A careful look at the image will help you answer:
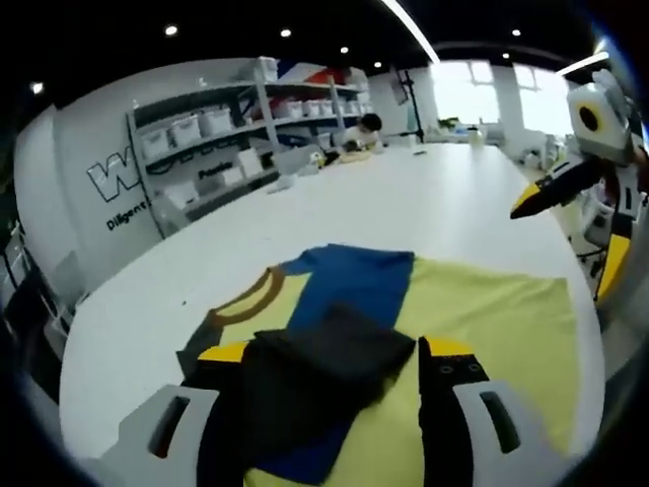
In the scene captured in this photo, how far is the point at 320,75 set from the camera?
3.518m

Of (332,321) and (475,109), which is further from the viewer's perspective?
(475,109)

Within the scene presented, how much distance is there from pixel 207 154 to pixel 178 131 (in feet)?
2.753

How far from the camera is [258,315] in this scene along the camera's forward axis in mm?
251

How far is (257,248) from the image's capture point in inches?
17.10

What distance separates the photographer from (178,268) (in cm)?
43.6

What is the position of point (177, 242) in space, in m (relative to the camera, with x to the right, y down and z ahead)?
(-0.525, 0.000, 0.619)

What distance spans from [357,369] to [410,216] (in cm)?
33.9

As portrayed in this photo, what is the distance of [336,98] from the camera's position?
2949 millimetres

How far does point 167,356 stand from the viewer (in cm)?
20.0

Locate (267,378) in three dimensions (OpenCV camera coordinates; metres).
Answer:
(-0.056, 0.124, 0.162)

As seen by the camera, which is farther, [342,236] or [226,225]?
[226,225]

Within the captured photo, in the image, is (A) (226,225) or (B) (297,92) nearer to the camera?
(A) (226,225)

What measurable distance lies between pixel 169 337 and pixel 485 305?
16.38 inches

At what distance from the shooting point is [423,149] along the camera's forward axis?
1246 millimetres

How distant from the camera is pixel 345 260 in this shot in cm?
31.5

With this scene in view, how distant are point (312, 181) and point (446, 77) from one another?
17.524ft

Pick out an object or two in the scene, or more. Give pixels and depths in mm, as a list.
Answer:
- white table [406,203]: 473 mm
- dark grey sleeve [325,375]: 140 mm
- person [359,132]: 2138 mm
